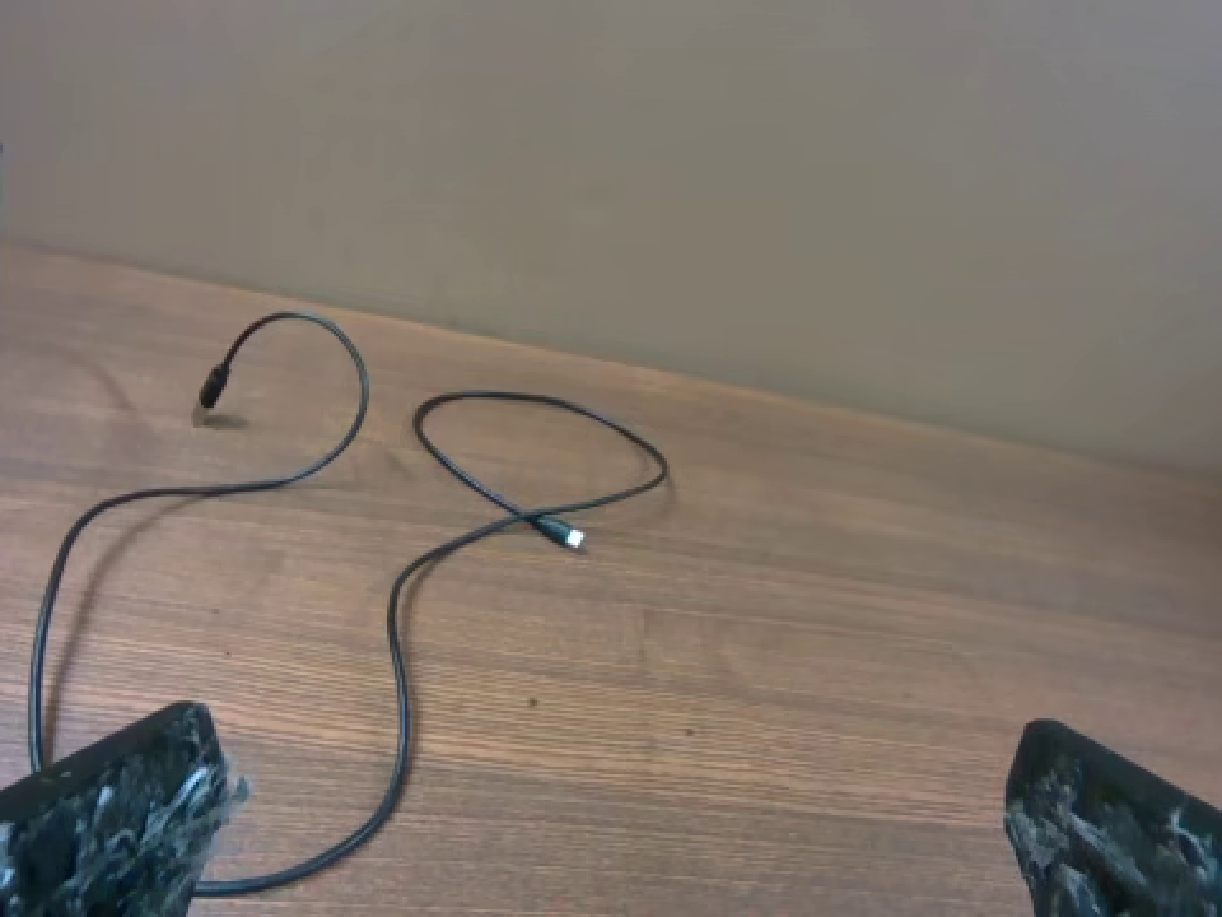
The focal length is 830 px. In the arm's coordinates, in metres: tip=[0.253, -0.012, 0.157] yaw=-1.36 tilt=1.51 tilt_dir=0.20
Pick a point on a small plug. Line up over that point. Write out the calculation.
Small plug: at (566, 536)
Where the gripper would land: below the image
Offset right in the image ≈ 0.006 m
Offset up in the image ≈ 0.281 m
Image right, in the arm's axes = (cos(yaw), sin(yaw)) = (cos(-1.36), sin(-1.36)) = (0.209, -0.978)
Image up, in the arm's axes = (-sin(yaw), cos(yaw)) = (0.978, 0.209)
Move = offset right × image right + offset up × image up = 0.006 × (0.209, -0.978) + 0.281 × (0.978, 0.209) = (0.276, 0.053) m
Goal = tip + move = (0.253, -0.012) + (0.276, 0.053) = (0.529, 0.041) m
Distance to move = √(0.276² + 0.053²) = 0.281 m
Lined up before the move (within 0.02 m)? 0.281 ≥ 0.02, so no
